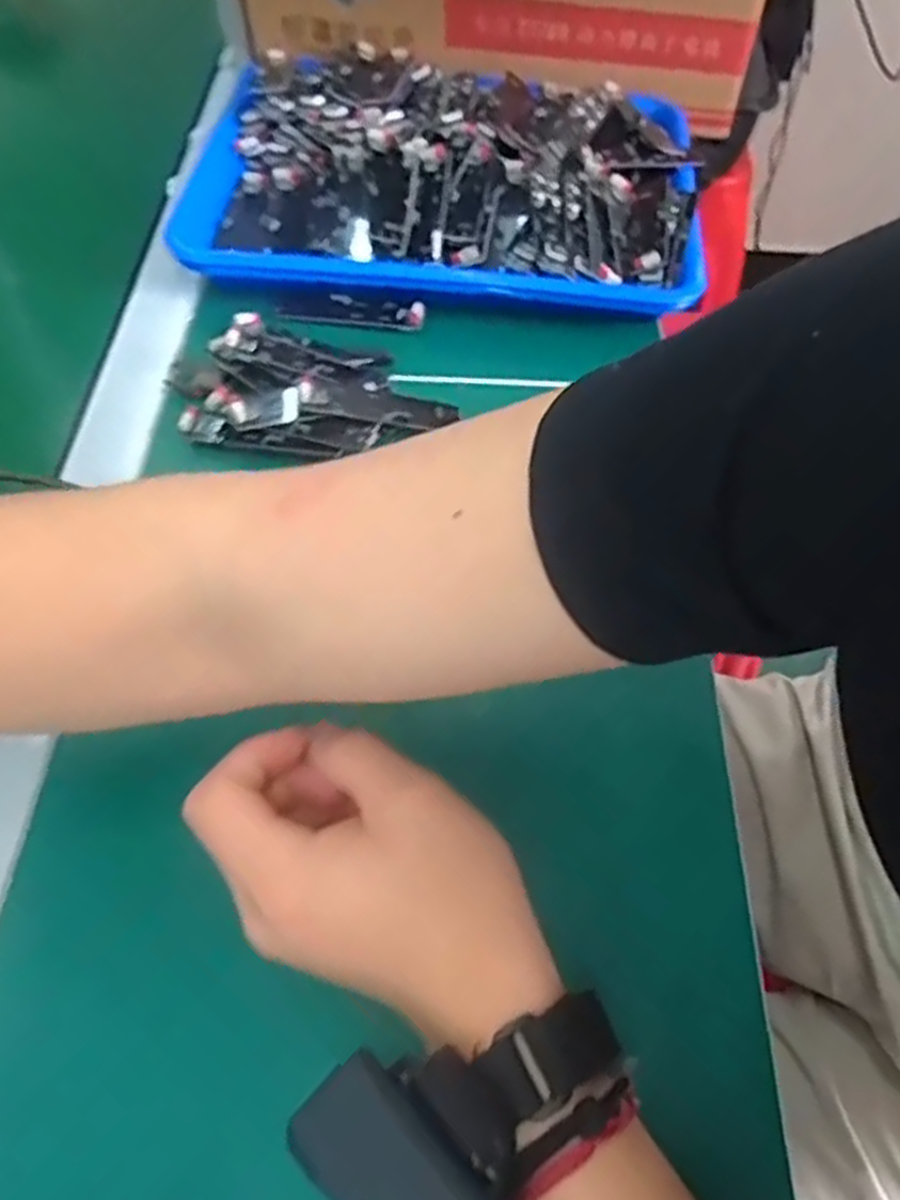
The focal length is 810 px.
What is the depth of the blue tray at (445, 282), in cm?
56.4
